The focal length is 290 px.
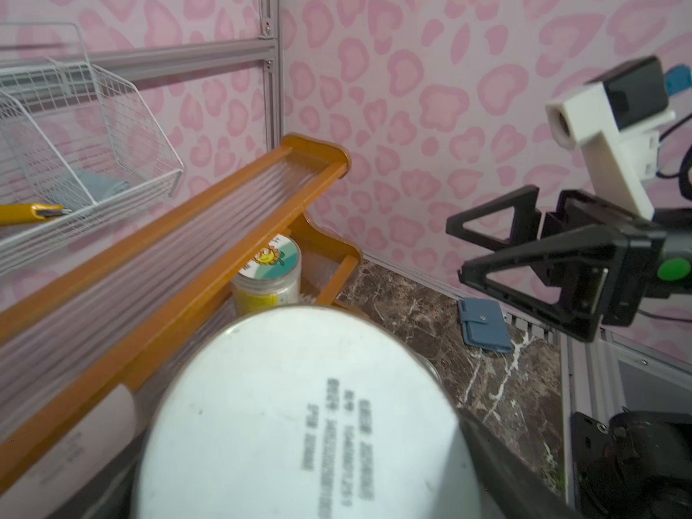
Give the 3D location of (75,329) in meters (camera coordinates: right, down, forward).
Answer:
(-0.172, 0.042, 0.166)

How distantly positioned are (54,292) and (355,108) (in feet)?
1.99

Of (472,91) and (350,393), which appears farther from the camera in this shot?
(472,91)

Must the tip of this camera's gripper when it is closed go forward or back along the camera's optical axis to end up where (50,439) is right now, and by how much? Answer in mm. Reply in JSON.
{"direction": "forward", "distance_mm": 32}

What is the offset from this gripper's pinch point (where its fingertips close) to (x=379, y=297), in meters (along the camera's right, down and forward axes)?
(0.076, 0.025, 0.531)

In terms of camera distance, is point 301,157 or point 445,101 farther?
point 445,101

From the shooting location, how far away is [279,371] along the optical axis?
7.7 cm

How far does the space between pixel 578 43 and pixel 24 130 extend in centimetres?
75.1

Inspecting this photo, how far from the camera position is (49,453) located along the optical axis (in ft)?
0.49

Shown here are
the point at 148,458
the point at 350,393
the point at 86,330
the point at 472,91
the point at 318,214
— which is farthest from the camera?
the point at 318,214

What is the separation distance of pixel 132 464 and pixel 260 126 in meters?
0.72

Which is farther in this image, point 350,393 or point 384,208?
point 384,208

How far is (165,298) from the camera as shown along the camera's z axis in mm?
192

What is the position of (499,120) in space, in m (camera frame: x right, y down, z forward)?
(0.265, -0.229, 0.545)

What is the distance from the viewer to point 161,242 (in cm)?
23.4

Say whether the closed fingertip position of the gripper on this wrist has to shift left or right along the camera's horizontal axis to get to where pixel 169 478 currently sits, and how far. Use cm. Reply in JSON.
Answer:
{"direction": "left", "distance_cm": 2.5}

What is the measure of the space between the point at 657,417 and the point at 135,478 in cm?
52.7

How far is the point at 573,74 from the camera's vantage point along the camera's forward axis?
1.569 feet

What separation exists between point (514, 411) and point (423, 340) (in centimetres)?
16.4

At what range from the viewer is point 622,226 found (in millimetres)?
186

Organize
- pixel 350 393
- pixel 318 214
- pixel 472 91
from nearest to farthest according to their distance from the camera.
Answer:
pixel 350 393 < pixel 472 91 < pixel 318 214

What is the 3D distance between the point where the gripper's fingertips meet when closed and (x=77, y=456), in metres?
0.17

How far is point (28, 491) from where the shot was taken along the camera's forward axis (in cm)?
13.8

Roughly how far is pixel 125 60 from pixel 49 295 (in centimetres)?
32.7

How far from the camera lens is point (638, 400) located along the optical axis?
1.774 feet

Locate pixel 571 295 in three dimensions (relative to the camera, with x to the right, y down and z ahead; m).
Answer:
(0.135, 0.020, 0.193)

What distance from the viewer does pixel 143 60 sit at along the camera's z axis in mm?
370
